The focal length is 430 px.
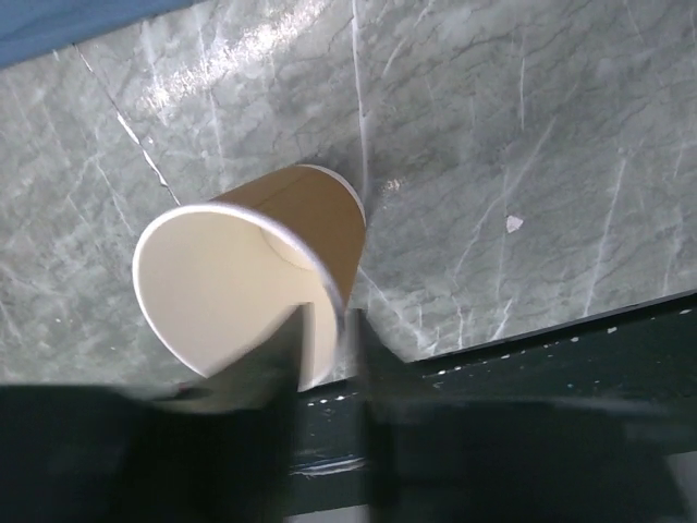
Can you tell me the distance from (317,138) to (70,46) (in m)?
0.136

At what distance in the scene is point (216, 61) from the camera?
0.210 meters

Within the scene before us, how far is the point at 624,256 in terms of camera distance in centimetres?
22.6

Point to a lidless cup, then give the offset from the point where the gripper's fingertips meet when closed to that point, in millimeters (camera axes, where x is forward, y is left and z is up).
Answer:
(219, 283), offset (46, 53, 9)

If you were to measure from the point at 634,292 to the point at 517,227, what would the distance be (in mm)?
78

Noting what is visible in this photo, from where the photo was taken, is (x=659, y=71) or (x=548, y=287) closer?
(x=659, y=71)

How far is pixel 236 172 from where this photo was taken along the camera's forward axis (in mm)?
237

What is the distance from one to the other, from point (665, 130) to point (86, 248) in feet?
1.096

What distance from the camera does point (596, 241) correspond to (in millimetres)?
224

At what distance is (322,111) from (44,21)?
0.145m

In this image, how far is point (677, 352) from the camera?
24.6 cm

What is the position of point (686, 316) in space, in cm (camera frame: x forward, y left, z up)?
(23.5, -19.0, -2.9)

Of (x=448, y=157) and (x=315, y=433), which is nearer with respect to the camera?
(x=448, y=157)

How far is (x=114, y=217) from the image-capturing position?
0.866 ft

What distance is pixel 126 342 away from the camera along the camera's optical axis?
0.317 m

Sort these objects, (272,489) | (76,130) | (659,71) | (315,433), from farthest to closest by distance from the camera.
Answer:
(315,433) > (76,130) > (659,71) > (272,489)

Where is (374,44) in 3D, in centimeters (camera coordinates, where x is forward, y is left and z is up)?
(19.6, -1.2, 10.2)

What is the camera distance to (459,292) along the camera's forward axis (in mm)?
252
